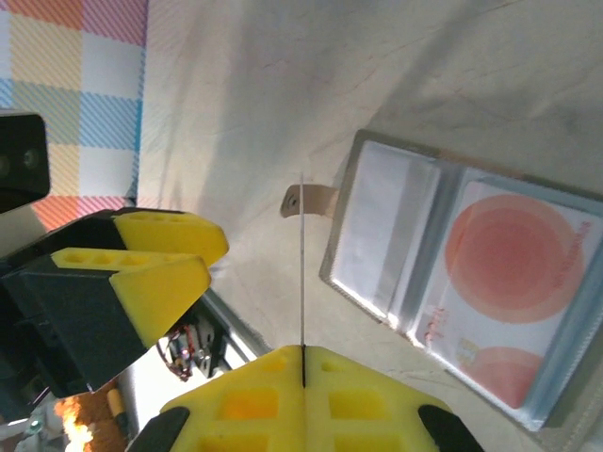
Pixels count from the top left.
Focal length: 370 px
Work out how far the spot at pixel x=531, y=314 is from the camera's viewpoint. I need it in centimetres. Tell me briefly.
I'd estimate 14.8 centimeters.
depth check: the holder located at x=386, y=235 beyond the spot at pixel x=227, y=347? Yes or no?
no
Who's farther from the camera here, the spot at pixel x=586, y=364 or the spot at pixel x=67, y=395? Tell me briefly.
It would be the spot at pixel x=67, y=395.
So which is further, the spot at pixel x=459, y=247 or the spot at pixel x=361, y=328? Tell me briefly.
The spot at pixel x=361, y=328 is further away.
